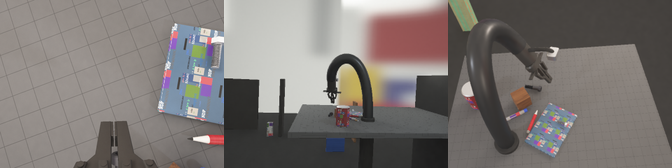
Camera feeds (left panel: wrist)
Tell me how much farther the gripper must advance to line up with the bolt seen at (216,51). Report lengths in m. Answer in a sentence.
In the pointing direction, the distance still to close between the jaws and the bolt seen at (216,51) is 0.090 meters.

Before grasping the bolt seen at (216,51), does the gripper need to go left? Reply YES or NO.
NO

Seen from my wrist camera, is the bolt seen at (216,51) above or below my line, and how far, in m? Answer in a sentence.
To line the gripper up with the bolt seen at (216,51) in its own frame, it must move 0.050 meters up.

